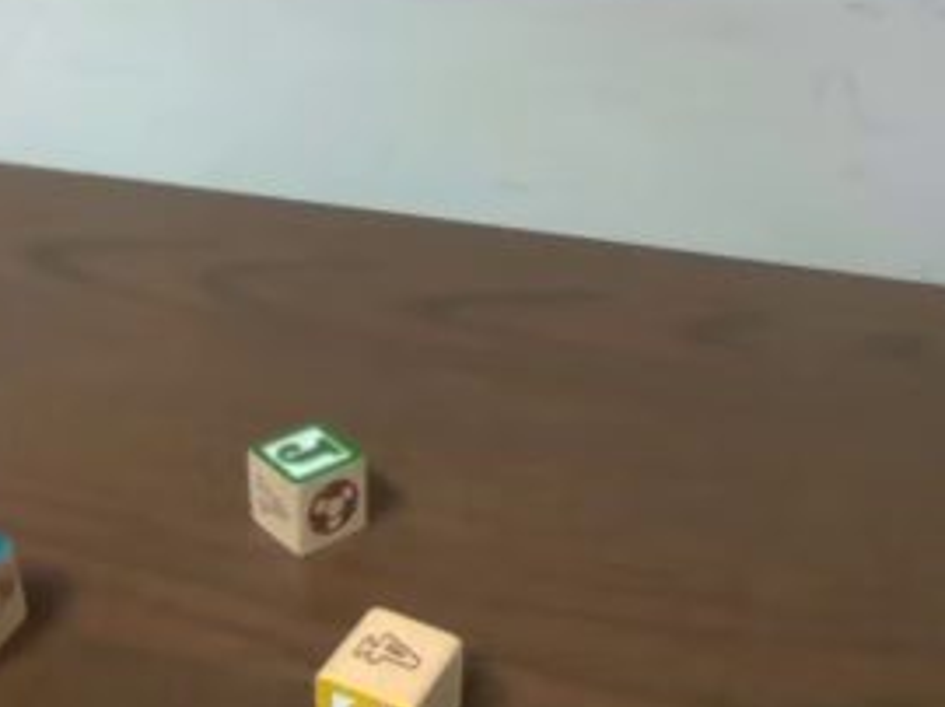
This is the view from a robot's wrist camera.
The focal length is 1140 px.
Input: After flipping this image so top swaps with bottom, is the cube at x=306, y=463 on the left or right?
Output: left
Input: Of right or left, which half of the picture lacks the cube at x=306, y=463?
Output: right
